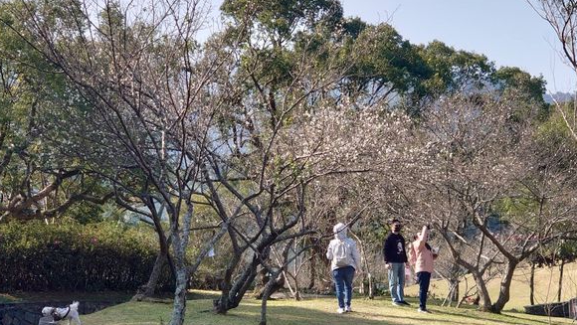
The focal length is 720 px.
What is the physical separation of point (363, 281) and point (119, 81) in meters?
14.6

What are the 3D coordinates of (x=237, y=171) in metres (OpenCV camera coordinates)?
(-0.91, 0.16, 12.66)

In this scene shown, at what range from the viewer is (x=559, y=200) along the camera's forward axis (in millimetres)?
15946

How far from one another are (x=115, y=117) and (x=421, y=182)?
15.3 feet

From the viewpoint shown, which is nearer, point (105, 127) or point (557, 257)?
point (105, 127)

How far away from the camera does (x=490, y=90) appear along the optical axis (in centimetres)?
2269

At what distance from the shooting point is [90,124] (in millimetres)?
12265

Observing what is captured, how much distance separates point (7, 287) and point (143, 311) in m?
5.72

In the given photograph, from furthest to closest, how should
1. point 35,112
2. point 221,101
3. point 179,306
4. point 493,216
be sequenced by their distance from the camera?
point 493,216 → point 35,112 → point 221,101 → point 179,306

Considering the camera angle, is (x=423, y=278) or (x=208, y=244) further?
(x=423, y=278)

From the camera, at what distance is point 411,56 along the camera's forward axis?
23013 mm

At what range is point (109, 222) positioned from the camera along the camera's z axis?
2100 centimetres

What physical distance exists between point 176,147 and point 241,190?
732 cm

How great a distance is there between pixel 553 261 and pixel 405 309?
303 inches

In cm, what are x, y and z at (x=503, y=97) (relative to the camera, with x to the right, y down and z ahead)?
(634, -190, 2106)

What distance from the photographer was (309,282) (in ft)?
65.9

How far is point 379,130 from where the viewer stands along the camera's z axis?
10898 millimetres

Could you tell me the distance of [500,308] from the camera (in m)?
15.0

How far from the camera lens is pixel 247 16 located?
8733 mm

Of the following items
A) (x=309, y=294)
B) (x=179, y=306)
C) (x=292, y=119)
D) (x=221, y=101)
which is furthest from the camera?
(x=309, y=294)

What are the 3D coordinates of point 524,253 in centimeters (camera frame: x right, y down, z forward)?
(477, 185, 1446)

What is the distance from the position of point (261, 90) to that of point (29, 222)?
275 inches

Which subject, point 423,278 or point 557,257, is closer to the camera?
point 423,278
